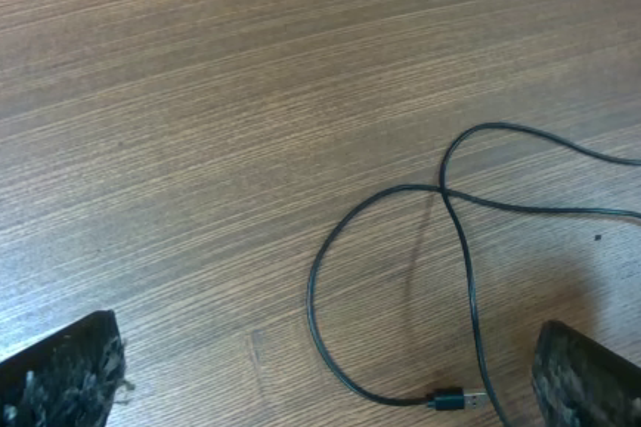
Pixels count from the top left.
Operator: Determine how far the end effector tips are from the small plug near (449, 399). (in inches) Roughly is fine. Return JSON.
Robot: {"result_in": 9}
